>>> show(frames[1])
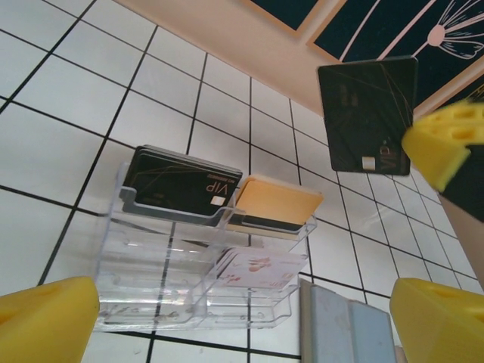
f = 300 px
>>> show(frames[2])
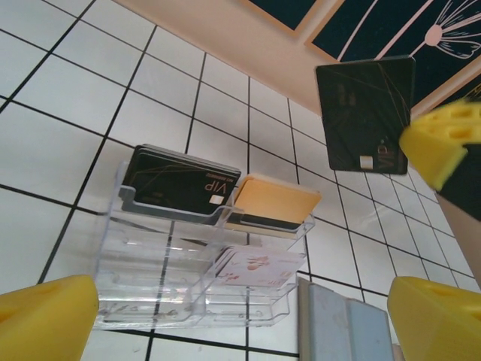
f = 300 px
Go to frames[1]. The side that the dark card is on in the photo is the right.
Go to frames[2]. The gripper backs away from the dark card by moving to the left.
